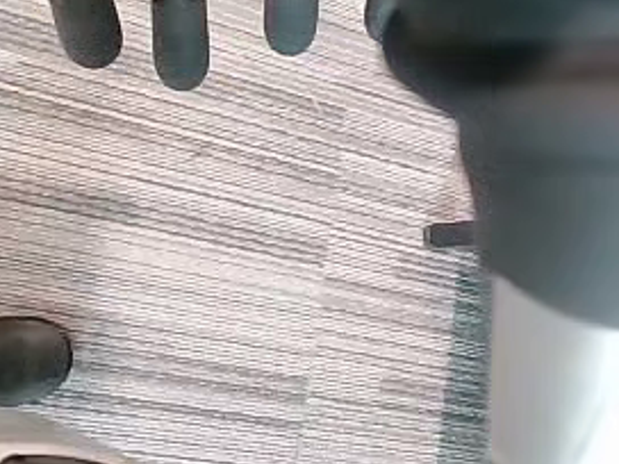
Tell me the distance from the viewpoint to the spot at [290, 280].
24.1 inches
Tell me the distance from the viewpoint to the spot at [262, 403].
23.5 inches
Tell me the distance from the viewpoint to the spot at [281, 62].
24.1 inches
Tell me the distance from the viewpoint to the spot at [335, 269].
24.9 inches
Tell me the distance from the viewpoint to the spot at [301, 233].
24.3 inches
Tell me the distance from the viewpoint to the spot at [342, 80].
25.2 inches
